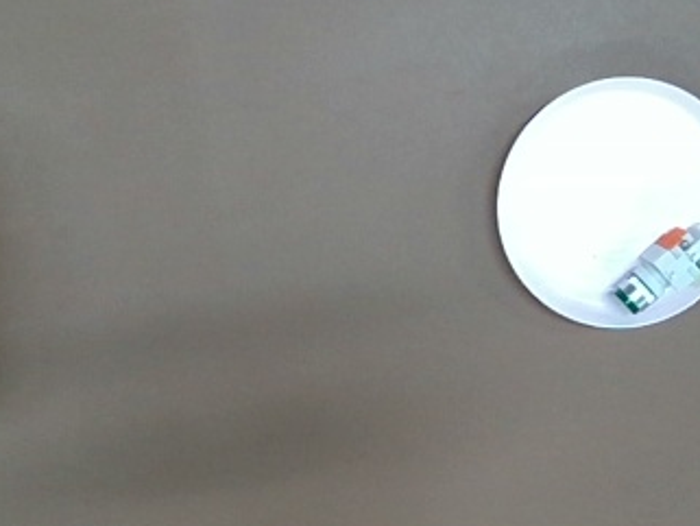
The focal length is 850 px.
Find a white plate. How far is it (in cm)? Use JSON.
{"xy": [626, 160], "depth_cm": 62.6}
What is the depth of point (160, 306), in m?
0.65
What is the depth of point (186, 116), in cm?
63.2
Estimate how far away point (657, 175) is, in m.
0.63
